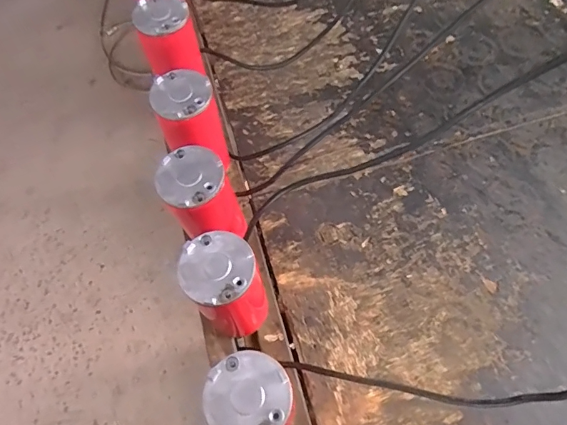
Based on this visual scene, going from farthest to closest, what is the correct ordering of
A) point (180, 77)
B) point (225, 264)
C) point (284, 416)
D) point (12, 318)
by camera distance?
1. point (12, 318)
2. point (180, 77)
3. point (225, 264)
4. point (284, 416)

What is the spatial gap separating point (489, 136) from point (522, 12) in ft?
1.016

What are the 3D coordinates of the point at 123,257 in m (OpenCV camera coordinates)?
(-0.554, 0.157, 1.496)

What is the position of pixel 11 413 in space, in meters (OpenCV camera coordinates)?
(-0.826, 0.610, 1.312)

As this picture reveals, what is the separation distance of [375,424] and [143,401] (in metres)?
1.004

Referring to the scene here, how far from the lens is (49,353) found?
1391 millimetres

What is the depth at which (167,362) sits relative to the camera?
132.7 cm

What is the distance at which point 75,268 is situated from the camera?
1.516 m

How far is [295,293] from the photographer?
0.584 meters

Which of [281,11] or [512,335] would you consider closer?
[512,335]

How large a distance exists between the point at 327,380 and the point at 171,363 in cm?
92.9

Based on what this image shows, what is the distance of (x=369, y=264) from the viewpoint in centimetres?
59.7

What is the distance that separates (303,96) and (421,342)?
43.3 centimetres

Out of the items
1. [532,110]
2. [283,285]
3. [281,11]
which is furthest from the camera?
[281,11]

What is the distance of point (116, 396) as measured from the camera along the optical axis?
4.266 feet

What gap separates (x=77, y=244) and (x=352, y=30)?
1.219 metres

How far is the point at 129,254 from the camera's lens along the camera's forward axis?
1501 mm

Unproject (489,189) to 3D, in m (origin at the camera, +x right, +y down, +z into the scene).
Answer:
(0.305, -0.035, 0.640)

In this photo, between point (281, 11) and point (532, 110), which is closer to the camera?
point (532, 110)

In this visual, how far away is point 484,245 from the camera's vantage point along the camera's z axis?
602 mm

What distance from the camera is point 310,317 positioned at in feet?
1.860

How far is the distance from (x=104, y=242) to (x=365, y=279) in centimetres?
119.7

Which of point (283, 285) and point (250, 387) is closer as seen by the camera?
point (250, 387)
